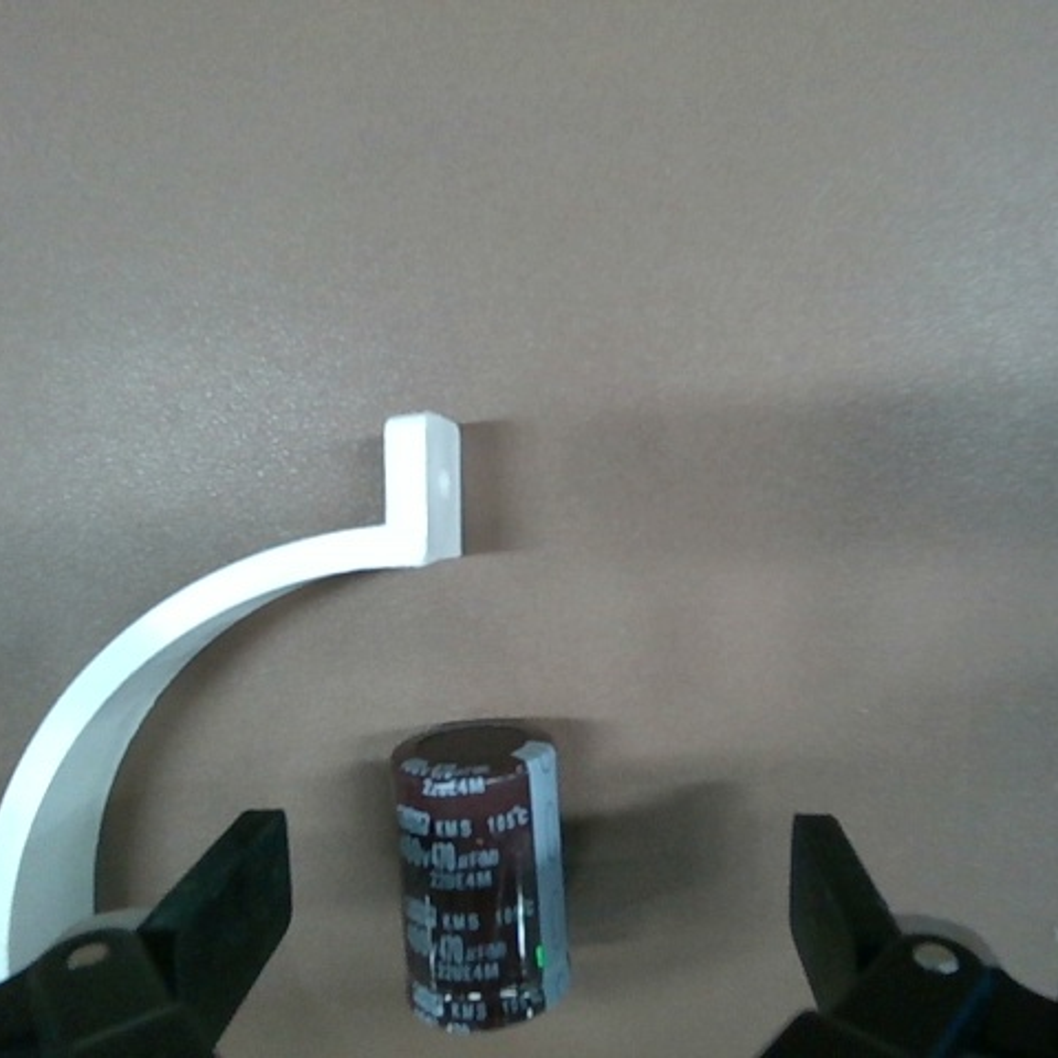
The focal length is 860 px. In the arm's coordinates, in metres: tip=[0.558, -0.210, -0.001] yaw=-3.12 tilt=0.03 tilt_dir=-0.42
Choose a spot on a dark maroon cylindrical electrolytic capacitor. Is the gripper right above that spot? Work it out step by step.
Dark maroon cylindrical electrolytic capacitor: at (481, 871)
Where the gripper would land: (539, 861)
Gap right in the picture ≈ -0.007 m
Gap up in the picture ≈ 0.009 m
Picture right, in the arm's axes = (cos(yaw), sin(yaw)) = (cos(-3.12), sin(-3.12)) = (-1.000, -0.022)
Picture up, in the arm's axes = (-sin(yaw), cos(yaw)) = (0.022, -1.000)
Move = gap right · picture right + gap up · picture up = -0.007 · (-1.000, -0.022) + 0.009 · (0.022, -1.000) = (0.007, -0.009) m
Goal = tip + move = (0.558, -0.210) + (0.007, -0.009) = (0.565, -0.219) m
Length of the move = √(0.007² + (-0.009)²) = 0.011 m
Lined up (within 0.02 m)? 0.011 < 0.02, so yes
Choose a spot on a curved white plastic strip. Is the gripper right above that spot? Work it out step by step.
Curved white plastic strip: at (168, 646)
Where the gripper would land: (539, 861)
Gap right in the picture ≈ -0.059 m
Gap up in the picture ≈ 0.047 m
Picture right, in the arm's axes = (cos(yaw), sin(yaw)) = (cos(-3.12), sin(-3.12)) = (-1.000, -0.022)
Picture up, in the arm's axes = (-sin(yaw), cos(yaw)) = (0.022, -1.000)
Move = gap right · picture right + gap up · picture up = -0.059 · (-1.000, -0.022) + 0.047 · (0.022, -1.000) = (0.060, -0.046) m
Goal = tip + move = (0.558, -0.210) + (0.060, -0.046) = (0.618, -0.256) m
Length of the move = √(0.060² + (-0.046)²) = 0.076 m
Lined up (within 0.02 m)? 0.076 ≥ 0.02, so no
